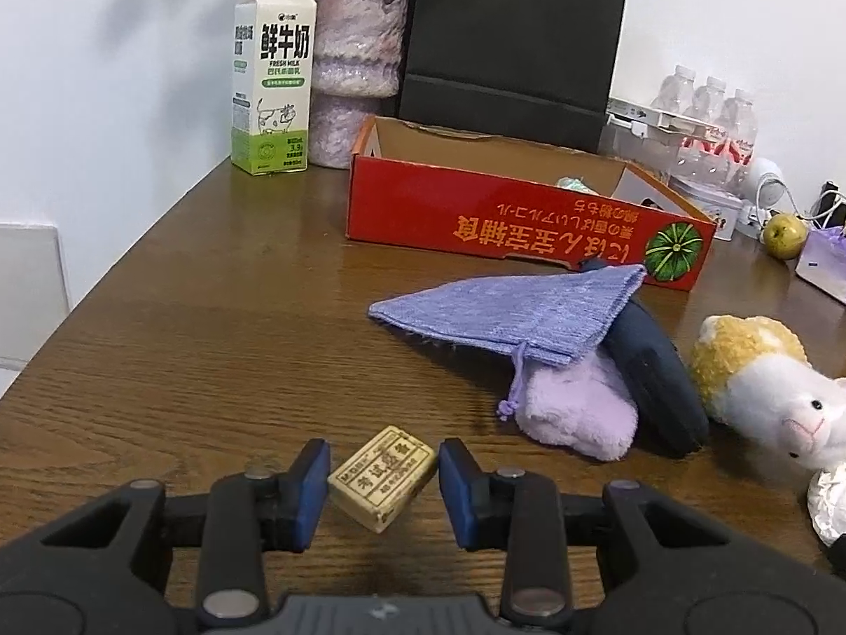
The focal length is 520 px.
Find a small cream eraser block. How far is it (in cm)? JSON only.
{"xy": [386, 474], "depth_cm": 14.8}
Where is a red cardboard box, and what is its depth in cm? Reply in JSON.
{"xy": [441, 189], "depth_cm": 39.5}
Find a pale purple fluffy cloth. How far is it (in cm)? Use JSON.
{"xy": [581, 407], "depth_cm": 22.3}
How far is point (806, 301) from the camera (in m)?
0.487
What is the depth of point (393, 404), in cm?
25.5
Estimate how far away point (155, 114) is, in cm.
68.3
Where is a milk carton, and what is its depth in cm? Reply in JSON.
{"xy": [274, 31], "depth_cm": 48.7}
